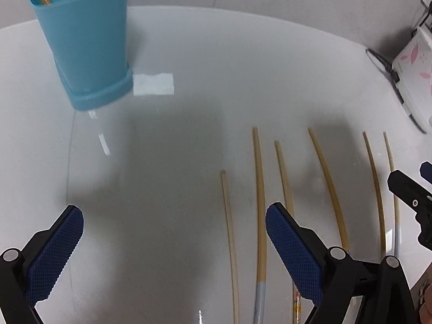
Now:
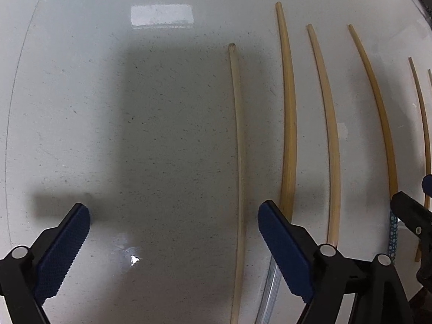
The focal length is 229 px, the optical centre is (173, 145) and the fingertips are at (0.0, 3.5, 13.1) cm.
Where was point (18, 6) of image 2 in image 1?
[55, 122]
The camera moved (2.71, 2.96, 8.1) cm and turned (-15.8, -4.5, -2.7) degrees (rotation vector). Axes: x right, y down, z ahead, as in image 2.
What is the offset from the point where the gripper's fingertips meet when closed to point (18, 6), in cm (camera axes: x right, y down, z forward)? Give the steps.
Same point in image 1: (55, 122)
Lens distortion: too large to triangulate
Estimated depth: about 13.8 cm
Right of the camera: about -13.7 cm
Down from the camera: about -12.2 cm
Offset = (right, down, depth) - fingertips = (-13.7, -12.2, 13.8) - (0.0, 3.5, 13.1) = (-13.7, -15.7, 0.7) cm
Between the fingers? no
